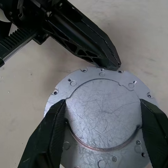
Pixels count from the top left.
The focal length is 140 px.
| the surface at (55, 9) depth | 109 millimetres |
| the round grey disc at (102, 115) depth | 98 millimetres |
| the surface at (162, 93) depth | 138 millimetres |
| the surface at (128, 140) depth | 90 millimetres |
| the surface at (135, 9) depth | 201 millimetres |
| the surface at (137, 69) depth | 153 millimetres |
